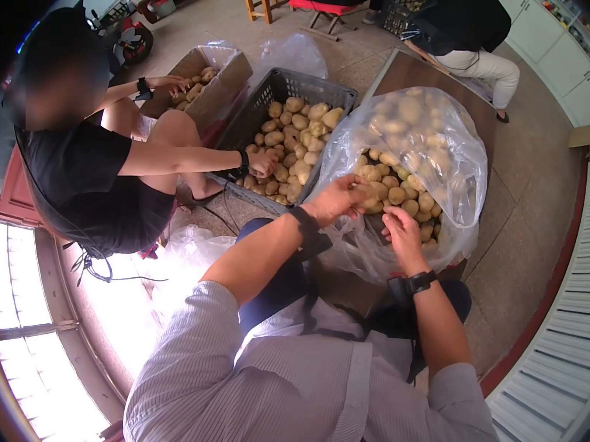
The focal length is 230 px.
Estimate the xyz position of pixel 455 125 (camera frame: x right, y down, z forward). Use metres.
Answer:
(0.452, -0.285, 0.489)

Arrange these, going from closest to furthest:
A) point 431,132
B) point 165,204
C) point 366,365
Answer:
point 366,365 → point 431,132 → point 165,204

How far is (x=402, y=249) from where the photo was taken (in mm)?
418

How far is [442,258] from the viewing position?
18.92 inches

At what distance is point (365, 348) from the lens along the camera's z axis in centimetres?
29.1

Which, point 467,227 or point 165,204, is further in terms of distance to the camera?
point 165,204

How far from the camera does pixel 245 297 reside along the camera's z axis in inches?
14.05

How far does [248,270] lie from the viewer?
0.350m

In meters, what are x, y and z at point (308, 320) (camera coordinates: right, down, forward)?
(0.025, 0.196, 0.420)

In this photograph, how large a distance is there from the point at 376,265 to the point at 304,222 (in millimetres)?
232

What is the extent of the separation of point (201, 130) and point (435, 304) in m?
0.866

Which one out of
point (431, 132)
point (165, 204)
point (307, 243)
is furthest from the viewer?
point (165, 204)

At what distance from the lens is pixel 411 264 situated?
15.98 inches

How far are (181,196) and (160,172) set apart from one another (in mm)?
466

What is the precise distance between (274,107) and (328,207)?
2.067 ft

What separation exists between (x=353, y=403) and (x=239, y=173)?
65.0 cm

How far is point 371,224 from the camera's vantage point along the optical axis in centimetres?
61.7

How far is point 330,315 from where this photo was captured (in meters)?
0.468

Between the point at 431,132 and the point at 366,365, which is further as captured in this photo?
the point at 431,132

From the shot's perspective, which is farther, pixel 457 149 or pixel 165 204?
pixel 165 204

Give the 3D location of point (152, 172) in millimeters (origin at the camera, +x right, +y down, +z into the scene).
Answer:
(-381, -131, 511)

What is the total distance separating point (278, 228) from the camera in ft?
1.264

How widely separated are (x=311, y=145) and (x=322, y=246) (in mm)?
472
